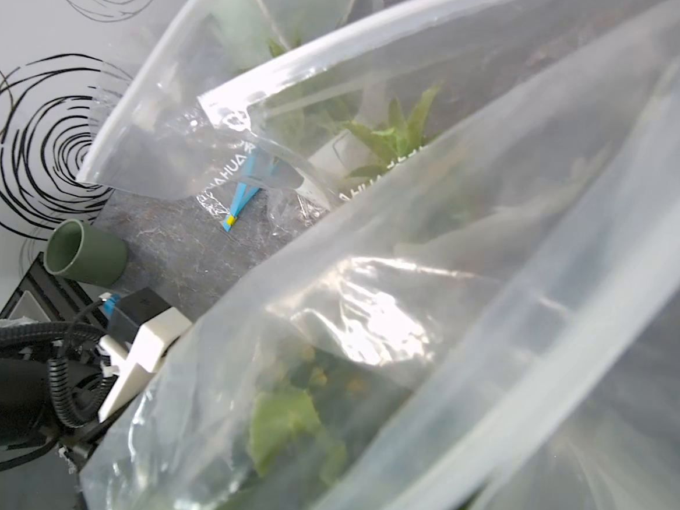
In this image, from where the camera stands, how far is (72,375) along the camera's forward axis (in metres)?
0.297

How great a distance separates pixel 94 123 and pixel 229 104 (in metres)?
0.607

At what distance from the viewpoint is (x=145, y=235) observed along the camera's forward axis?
0.606 m

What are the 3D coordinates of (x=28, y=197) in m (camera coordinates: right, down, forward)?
(-0.519, -0.090, 0.626)

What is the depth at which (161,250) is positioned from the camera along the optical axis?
585 millimetres

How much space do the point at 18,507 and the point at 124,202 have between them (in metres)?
0.437

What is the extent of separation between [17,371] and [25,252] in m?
0.511

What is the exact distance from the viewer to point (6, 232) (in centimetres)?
62.3

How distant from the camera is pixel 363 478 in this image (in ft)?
0.245

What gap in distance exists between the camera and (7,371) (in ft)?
0.868

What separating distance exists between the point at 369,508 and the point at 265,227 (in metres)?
0.472

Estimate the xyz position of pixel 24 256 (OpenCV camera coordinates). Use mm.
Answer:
(-555, 3, 661)

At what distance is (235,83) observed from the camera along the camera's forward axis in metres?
0.190

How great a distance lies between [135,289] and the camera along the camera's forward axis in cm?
58.3

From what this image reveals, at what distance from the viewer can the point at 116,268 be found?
59.0 cm

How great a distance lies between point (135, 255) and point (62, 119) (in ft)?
0.805

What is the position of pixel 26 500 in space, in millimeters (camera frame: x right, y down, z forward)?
(-443, 323, 539)
